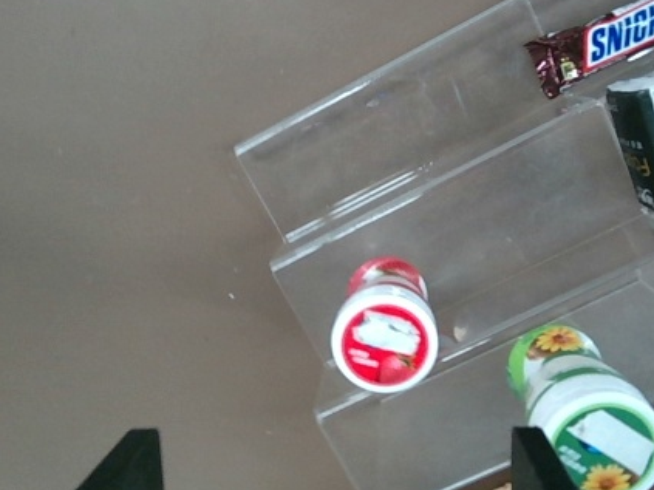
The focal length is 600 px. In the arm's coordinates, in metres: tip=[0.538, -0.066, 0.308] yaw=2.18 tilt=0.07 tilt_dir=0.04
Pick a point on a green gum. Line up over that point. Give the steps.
Green gum: at (586, 421)
Spot straight below the gripper: (375, 245)
Gap right in the image: about 0.092 m
Gap up in the image: about -0.043 m
Image right, in the arm's axes = (cos(yaw), sin(yaw)) = (cos(2.18), sin(2.18)) = (-0.572, 0.820)
Image up, in the arm's axes = (-sin(yaw), cos(yaw)) = (-0.820, -0.572)
Move = gap right * image right + gap up * image up = 0.092 * (-0.572, 0.820) + (-0.043) * (-0.820, -0.572) = (-0.017, 0.100) m
New position = tip + move = (0.538, -0.066) + (-0.017, 0.100) = (0.521, 0.034) m
Distance to move = sqrt((-0.017)^2 + 0.100^2) = 0.101 m
Lined up before moving (within 0.02 m)? 0.101 >= 0.02, so no
